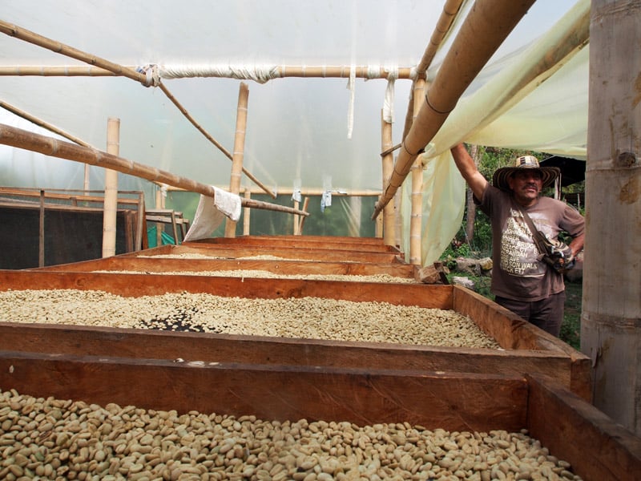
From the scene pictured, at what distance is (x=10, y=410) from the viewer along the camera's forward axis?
96 centimetres

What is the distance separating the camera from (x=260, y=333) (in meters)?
1.72

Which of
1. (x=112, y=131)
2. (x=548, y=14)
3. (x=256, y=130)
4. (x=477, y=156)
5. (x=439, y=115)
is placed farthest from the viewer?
(x=477, y=156)

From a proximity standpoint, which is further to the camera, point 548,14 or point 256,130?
point 256,130

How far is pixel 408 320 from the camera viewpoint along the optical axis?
191 cm

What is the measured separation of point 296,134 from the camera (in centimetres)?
836

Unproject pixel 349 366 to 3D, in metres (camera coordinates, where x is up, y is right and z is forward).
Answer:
(-0.39, 0.09, 1.17)

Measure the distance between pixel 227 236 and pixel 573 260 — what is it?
4500mm

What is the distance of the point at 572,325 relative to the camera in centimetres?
491

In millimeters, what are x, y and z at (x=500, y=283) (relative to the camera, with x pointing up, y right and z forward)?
(-278, 1169, 2477)

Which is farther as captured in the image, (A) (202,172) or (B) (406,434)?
(A) (202,172)

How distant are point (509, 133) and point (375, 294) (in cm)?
172

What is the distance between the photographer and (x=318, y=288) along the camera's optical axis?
90.4 inches

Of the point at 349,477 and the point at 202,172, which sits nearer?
the point at 349,477

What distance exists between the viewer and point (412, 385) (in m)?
0.96

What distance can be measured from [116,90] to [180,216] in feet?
10.6

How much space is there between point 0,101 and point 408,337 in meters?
6.59

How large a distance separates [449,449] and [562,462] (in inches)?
9.1

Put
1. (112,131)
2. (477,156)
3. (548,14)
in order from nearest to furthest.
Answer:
1. (548,14)
2. (112,131)
3. (477,156)

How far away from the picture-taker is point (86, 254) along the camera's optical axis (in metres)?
5.22

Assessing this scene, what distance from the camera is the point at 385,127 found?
5574mm

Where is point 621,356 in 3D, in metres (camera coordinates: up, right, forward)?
(-0.30, 0.77, 0.98)

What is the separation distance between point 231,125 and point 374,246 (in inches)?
168
